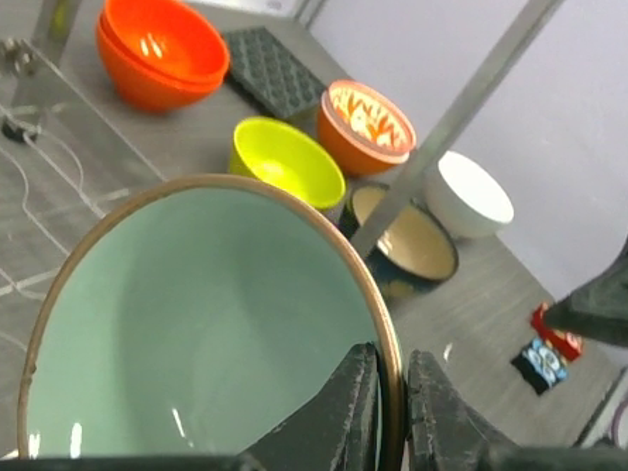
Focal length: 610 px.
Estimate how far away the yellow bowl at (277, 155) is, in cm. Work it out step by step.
True size ≈ 11.1 cm
Edge pixels: (232, 137), (344, 184)
Size in the image = √((344 − 232)² + (184 − 137)²) = 121 px
Distance from the camera = focal length × true size ÷ size in the image = 610 × 11.1 ÷ 121 = 56.0 cm
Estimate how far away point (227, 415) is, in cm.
18.8
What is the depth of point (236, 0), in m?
0.85
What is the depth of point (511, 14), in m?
0.80
